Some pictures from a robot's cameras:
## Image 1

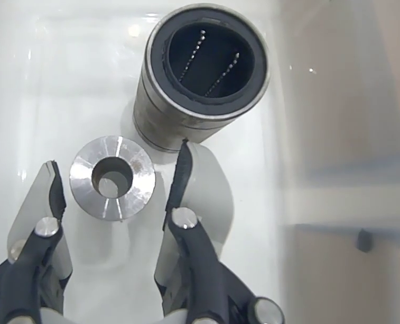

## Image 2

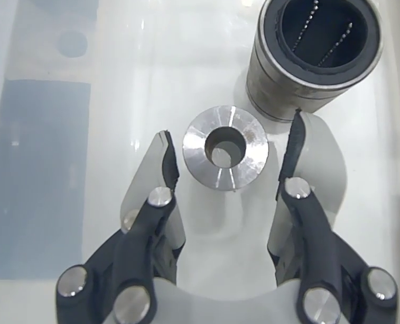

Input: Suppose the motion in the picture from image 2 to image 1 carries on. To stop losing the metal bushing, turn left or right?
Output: Left.
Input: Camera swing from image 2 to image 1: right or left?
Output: Right.
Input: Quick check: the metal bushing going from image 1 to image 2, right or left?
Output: Right.
